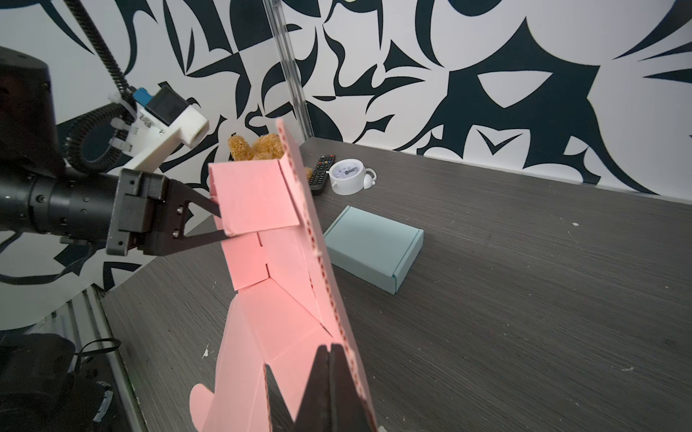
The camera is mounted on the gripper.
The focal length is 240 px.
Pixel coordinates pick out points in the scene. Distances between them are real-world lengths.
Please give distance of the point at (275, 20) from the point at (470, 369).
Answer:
Approx. 89.4cm
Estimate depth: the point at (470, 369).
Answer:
Approx. 29.1cm
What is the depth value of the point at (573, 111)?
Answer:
Approx. 43.4cm
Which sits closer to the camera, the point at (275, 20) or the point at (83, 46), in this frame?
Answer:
The point at (83, 46)
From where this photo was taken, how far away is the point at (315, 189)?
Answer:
Approx. 59.7cm
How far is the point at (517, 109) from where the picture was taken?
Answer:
Approx. 48.3cm
